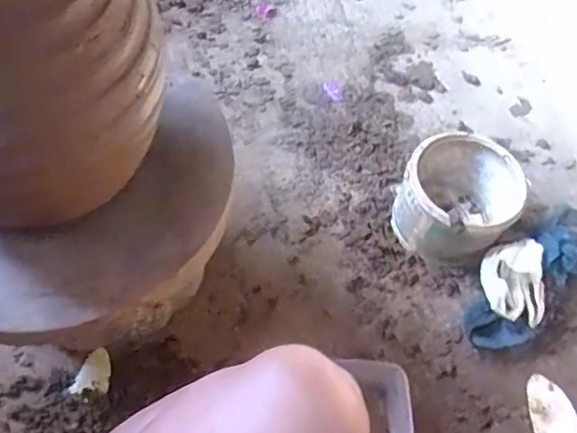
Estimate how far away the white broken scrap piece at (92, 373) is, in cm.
78.0
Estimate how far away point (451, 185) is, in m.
0.836
